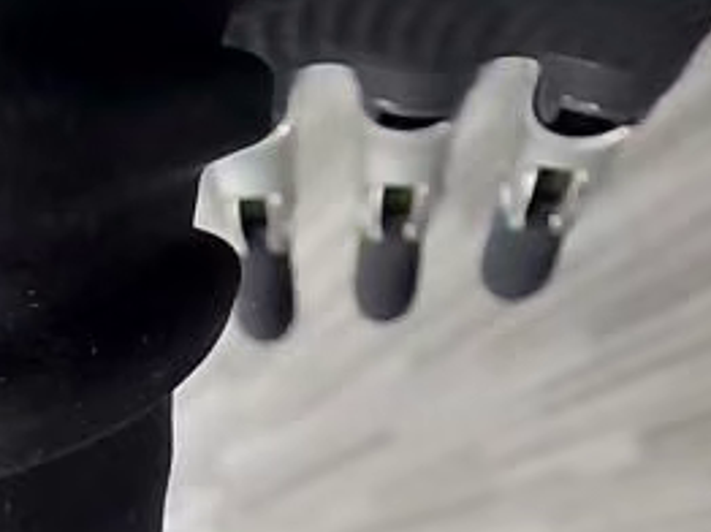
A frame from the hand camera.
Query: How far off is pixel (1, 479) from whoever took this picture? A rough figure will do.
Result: Approx. 5 cm
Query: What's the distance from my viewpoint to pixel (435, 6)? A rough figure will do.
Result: Approx. 8 cm
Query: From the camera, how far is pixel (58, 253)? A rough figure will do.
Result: Approx. 5 cm
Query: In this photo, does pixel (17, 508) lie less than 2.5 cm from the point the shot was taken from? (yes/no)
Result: No
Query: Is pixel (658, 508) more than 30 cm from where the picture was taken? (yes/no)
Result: Yes
